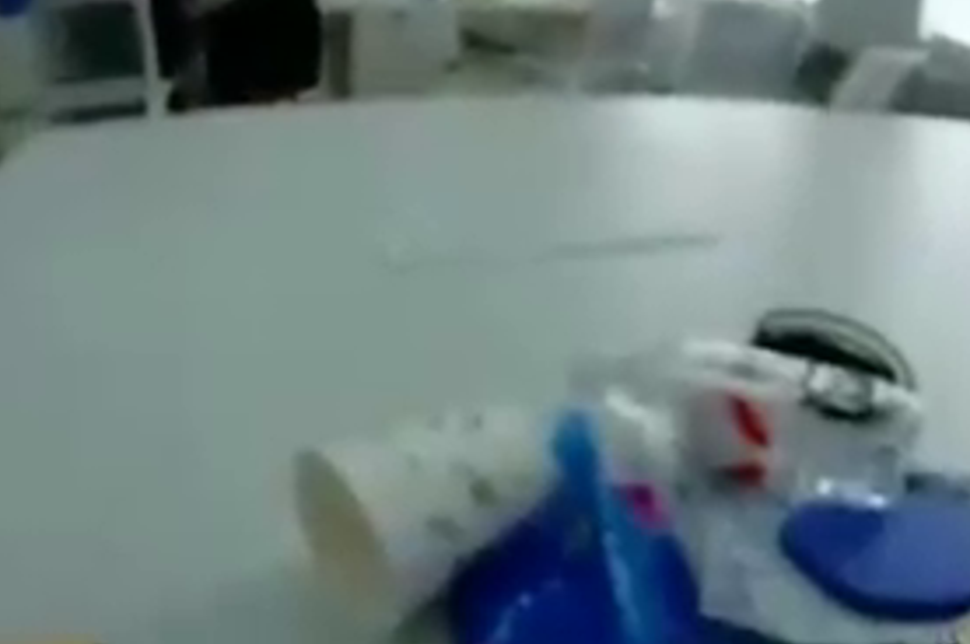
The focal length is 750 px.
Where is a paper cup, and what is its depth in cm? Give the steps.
Position in the image: (418, 498)
Edge pixels: (412, 426), (452, 571)
Size in the image = √((452 − 412)² + (571 − 426)²) = 150 px
True size ≈ 5.3 cm
Distance from the camera = focal length × true size / size in the image = 750 × 5.3 / 150 = 26.5 cm
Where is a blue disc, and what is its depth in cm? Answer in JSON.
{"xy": [908, 561], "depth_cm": 28.4}
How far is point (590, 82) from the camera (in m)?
2.649
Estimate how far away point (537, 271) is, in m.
0.548
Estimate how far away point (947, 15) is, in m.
2.296
